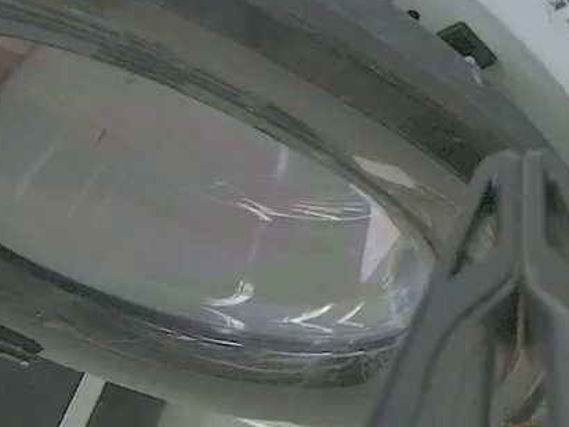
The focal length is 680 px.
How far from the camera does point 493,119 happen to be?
17.6 cm

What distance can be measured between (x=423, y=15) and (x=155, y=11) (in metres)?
0.075

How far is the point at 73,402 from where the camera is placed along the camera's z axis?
1.286 m

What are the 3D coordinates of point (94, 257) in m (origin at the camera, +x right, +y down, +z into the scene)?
(-0.117, 0.026, 0.504)

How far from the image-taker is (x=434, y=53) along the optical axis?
0.177 meters

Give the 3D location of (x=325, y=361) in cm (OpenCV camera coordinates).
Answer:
(2.9, 9.9, 48.8)

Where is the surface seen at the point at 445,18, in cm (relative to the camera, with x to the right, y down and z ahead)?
(4.6, -5.8, 19.7)

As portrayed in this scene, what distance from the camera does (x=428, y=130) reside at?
0.179 m

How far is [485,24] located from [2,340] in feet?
1.461

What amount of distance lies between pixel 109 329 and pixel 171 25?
39.3 centimetres

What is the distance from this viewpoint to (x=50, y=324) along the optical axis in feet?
1.758

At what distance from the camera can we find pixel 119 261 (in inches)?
19.94

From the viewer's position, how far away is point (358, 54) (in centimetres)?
17.1

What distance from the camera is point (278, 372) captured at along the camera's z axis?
1.674ft

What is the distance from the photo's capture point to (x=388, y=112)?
178 mm
